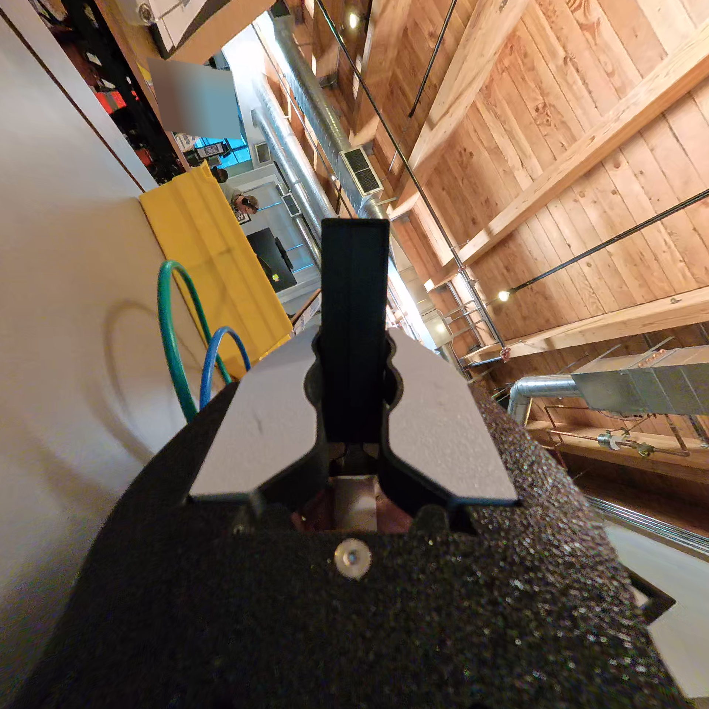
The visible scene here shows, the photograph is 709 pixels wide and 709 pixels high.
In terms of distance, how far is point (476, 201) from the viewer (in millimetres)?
3372

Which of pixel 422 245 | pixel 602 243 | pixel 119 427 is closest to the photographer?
pixel 119 427

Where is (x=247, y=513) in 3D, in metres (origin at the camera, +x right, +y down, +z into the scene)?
(-0.022, 0.033, 0.062)

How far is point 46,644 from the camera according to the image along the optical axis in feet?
0.233

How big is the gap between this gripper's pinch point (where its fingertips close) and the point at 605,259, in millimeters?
3221

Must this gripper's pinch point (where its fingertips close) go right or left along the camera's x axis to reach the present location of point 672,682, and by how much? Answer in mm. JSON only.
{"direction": "right", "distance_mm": 44}

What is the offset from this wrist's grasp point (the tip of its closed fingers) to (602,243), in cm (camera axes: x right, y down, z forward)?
(198.3, -87.2, 223.1)

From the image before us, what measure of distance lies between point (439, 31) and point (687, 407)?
12.354 ft

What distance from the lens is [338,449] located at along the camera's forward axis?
191 millimetres

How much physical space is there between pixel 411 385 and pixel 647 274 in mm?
3153

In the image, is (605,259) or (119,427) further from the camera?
(605,259)

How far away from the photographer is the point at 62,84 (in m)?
0.319

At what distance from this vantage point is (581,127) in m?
2.211

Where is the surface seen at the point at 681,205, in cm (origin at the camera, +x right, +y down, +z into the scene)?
(204.4, -93.5, 186.1)

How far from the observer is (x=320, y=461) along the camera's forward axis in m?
0.074

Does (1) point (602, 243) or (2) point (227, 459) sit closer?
(2) point (227, 459)

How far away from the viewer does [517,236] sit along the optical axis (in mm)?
3127

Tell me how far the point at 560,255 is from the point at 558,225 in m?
0.277

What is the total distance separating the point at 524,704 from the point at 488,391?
196.10 inches

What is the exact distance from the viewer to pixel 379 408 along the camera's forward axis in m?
0.117

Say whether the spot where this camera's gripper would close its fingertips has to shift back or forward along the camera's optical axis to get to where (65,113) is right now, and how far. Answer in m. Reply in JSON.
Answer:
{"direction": "forward", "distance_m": 0.139}

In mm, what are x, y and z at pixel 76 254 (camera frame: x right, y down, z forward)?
(-162, -59, 174)

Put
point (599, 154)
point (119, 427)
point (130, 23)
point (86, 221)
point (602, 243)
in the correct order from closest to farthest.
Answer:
point (119, 427), point (86, 221), point (130, 23), point (599, 154), point (602, 243)

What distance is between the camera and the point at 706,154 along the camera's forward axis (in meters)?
1.740

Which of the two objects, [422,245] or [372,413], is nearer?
[372,413]

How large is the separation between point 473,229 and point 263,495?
13.617 ft

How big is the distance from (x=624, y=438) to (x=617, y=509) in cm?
111.9
